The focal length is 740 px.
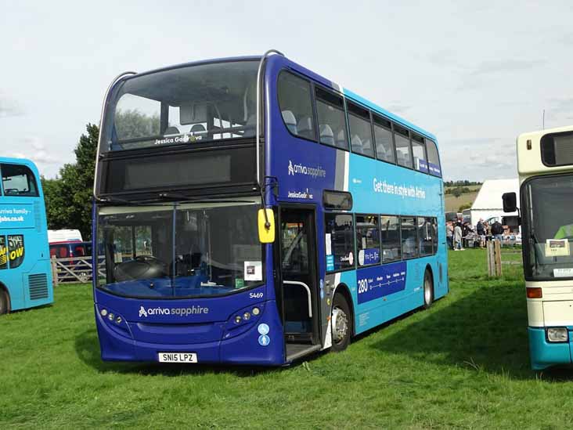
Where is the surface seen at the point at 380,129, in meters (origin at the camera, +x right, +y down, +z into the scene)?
(1.73, -1.57, 13.66)

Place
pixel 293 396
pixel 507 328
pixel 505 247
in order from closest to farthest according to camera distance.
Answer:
pixel 293 396, pixel 507 328, pixel 505 247

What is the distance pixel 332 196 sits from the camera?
36.1ft

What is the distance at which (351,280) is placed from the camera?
37.9 feet

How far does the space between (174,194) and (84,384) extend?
8.43 ft

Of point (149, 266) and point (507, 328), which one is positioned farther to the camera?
point (507, 328)

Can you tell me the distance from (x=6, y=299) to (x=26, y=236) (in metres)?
1.68

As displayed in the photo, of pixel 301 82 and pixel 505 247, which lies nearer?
pixel 301 82

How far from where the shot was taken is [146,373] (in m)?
9.84

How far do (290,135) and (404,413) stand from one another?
158 inches

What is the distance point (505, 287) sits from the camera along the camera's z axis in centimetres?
1956

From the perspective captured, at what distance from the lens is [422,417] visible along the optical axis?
6977mm

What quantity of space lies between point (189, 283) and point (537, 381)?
13.7 feet

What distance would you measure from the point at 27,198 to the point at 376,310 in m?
10.9

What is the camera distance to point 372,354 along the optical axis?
34.6ft

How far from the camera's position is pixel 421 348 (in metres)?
10.9

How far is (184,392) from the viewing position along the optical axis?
8.28 m

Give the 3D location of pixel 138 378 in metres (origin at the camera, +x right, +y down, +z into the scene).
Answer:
(-1.87, 2.06, 9.36)

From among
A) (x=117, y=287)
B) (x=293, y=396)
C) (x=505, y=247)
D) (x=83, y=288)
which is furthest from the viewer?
(x=505, y=247)

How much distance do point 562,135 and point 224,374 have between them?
16.0 ft

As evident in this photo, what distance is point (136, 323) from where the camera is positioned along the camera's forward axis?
30.8ft

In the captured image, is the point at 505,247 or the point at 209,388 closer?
the point at 209,388

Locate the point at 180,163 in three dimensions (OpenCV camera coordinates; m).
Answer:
(-1.34, -0.65, 9.39)
